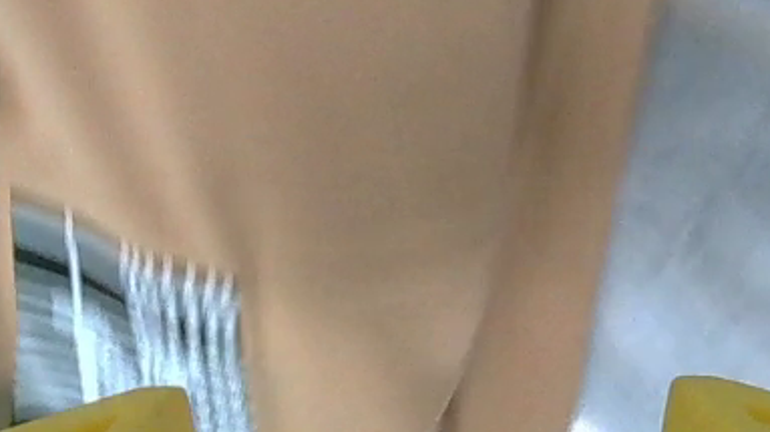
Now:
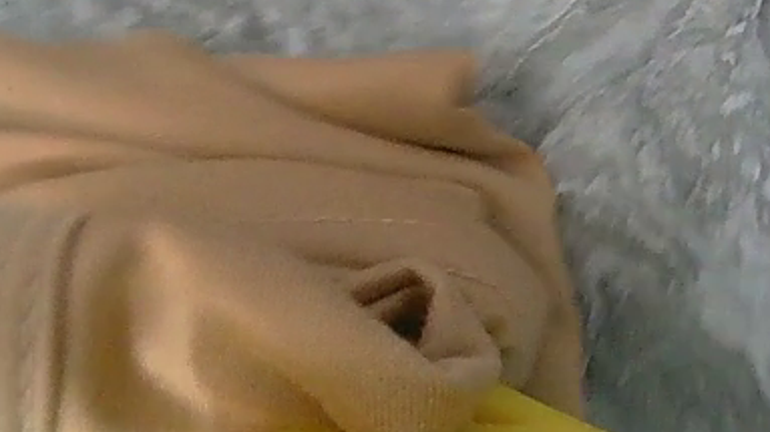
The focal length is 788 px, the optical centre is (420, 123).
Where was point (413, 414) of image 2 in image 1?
moved
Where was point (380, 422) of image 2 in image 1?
moved
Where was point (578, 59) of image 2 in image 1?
out of view
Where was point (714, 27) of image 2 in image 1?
out of view
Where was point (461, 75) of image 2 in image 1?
out of view
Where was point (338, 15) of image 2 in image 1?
out of view
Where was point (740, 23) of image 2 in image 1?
out of view
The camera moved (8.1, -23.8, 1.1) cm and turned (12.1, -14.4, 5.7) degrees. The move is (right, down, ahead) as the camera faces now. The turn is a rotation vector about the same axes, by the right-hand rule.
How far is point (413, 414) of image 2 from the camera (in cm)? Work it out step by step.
Match in image 1: it moved, so can't triangulate
Estimated depth ≈ 7.3 cm
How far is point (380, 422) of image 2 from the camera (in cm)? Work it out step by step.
Match in image 1: it moved, so can't triangulate
Estimated depth ≈ 7.3 cm
